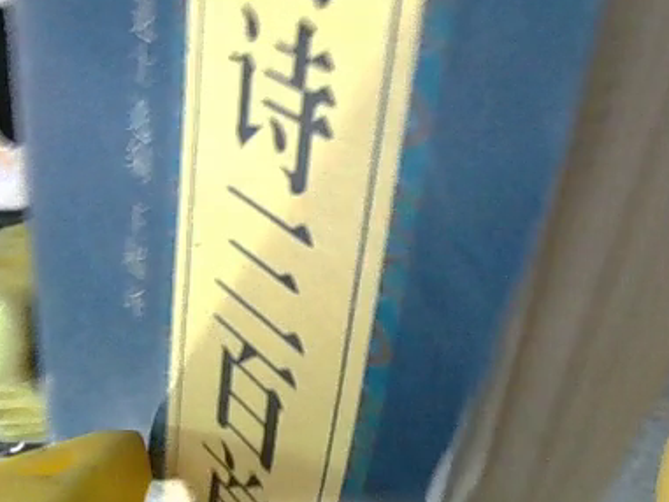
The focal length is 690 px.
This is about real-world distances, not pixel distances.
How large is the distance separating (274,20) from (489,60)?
0.069 ft

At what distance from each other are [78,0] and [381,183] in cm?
4.5

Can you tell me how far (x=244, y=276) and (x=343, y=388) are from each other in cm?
1.7

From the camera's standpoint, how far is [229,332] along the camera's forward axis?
83mm

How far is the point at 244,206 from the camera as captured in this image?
0.07m

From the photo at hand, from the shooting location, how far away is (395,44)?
0.06m

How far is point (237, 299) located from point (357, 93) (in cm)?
2.9

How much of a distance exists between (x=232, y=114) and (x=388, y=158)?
0.058ft

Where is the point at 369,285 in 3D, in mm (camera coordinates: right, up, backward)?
(4, -3, -72)

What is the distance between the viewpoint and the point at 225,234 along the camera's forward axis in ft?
0.26

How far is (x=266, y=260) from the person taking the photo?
77mm

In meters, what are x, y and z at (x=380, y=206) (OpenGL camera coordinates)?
(0.005, 0.004, -0.067)

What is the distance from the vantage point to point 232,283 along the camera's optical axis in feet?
0.26

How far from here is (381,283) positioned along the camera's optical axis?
2.79 inches

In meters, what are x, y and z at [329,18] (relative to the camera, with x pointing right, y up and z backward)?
(0.000, 0.021, -0.062)

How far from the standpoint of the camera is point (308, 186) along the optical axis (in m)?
0.07

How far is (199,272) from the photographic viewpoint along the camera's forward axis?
8.3 centimetres

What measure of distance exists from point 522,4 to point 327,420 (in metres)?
0.05
